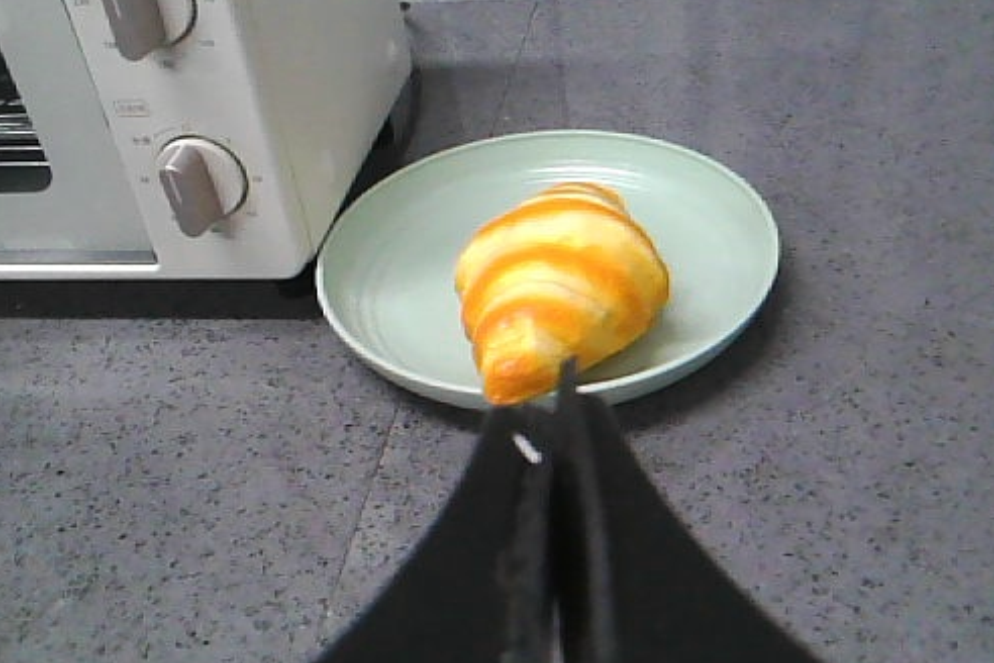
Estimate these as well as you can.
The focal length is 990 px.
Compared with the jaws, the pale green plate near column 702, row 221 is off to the right.
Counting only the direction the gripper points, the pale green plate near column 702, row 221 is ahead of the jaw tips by 12.9 in.
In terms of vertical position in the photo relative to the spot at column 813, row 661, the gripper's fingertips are further up.
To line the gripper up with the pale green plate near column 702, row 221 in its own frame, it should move 2.9 in right and 3.7 in down.
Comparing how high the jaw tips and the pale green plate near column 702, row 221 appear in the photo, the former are lower.
